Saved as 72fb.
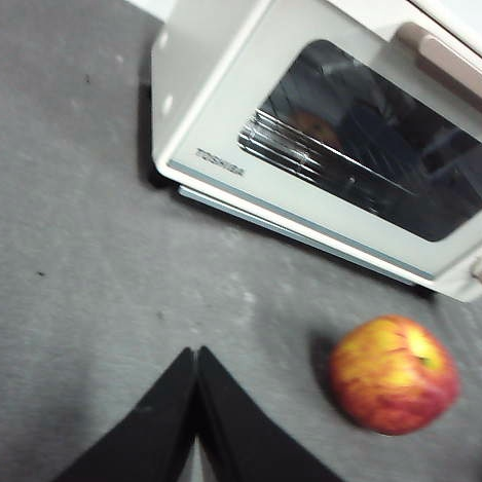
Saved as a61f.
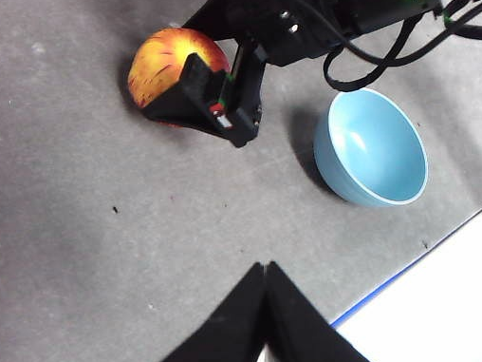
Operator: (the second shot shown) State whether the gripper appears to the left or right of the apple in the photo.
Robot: right
